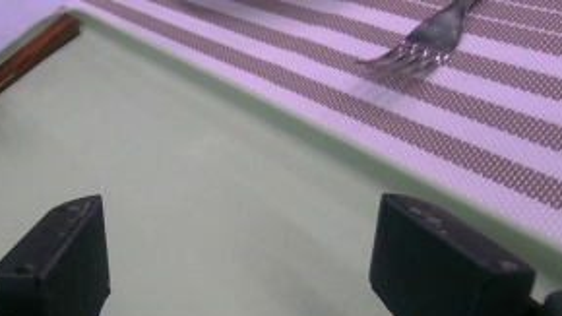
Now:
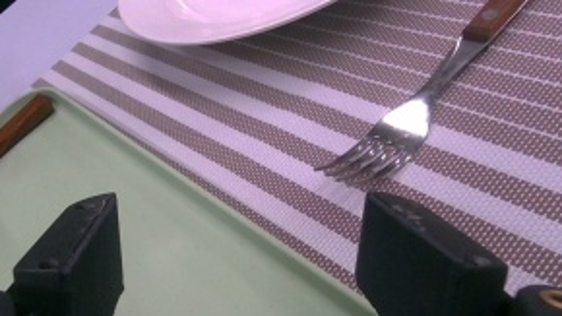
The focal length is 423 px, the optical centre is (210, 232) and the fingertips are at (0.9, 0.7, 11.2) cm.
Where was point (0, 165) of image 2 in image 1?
[27, 79]
